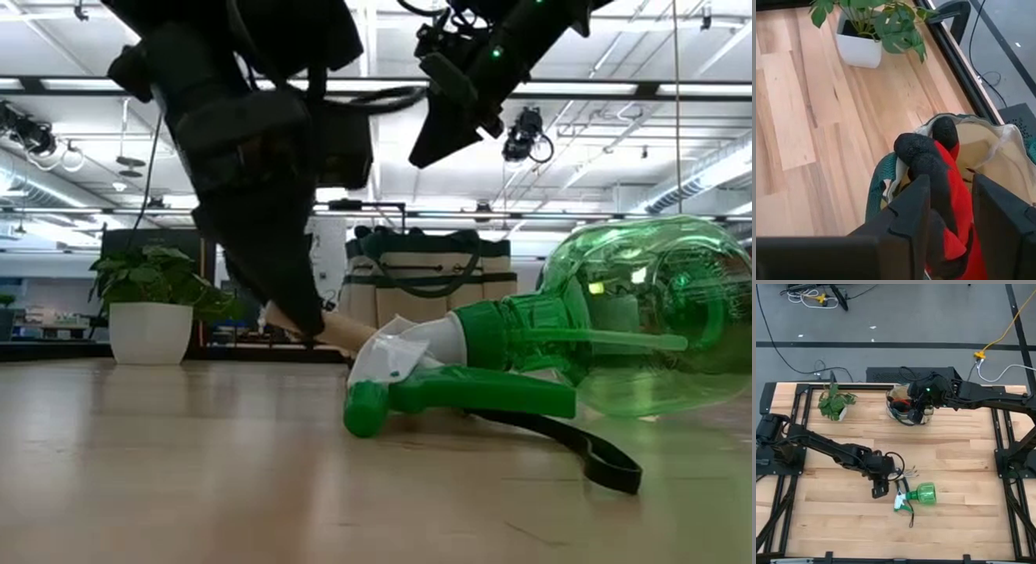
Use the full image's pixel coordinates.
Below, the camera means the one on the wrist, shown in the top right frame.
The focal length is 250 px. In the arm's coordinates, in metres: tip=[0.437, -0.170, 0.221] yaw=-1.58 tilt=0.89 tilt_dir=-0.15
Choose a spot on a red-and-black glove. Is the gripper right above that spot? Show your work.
Red-and-black glove: at (942, 194)
Spot straight below the gripper: (905, 249)
Error right in the image ~ 0.012 m
Error up in the image ~ 0.019 m
Image right, in the arm's axes = (cos(yaw), sin(yaw)) = (cos(-1.58), sin(-1.58)) = (-0.009, -1.000)
Image up, in the arm's axes = (-sin(yaw), cos(yaw)) = (1.000, -0.009)
Move = error right * image right + error up * image up = 0.012 * (-0.009, -1.000) + 0.019 * (1.000, -0.009) = (0.019, -0.012) m
New position = tip + move = (0.437, -0.170) + (0.019, -0.012) = (0.456, -0.182) m
Length of the move = sqrt(0.019**2 + (-0.012)**2) = 0.022 m
Lined up (within 0.02 m)? 0.022 >= 0.02, so no
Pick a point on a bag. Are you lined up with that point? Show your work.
Bag: at (1023, 175)
Spot straight below the gripper: (905, 249)
Error right in the image ~ 0.102 m
Error up in the image ~ 0.055 m
Image right, in the arm's axes = (cos(yaw), sin(yaw)) = (cos(-1.58), sin(-1.58)) = (-0.009, -1.000)
Image up, in the arm's axes = (-sin(yaw), cos(yaw)) = (1.000, -0.009)
Move = error right * image right + error up * image up = 0.102 * (-0.009, -1.000) + 0.055 * (1.000, -0.009) = (0.054, -0.102) m
New position = tip + move = (0.437, -0.170) + (0.054, -0.102) = (0.491, -0.272) m
Length of the move = sqrt(0.054**2 + (-0.102)**2) = 0.115 m
Lined up (within 0.02 m)? 0.115 >= 0.02, so no
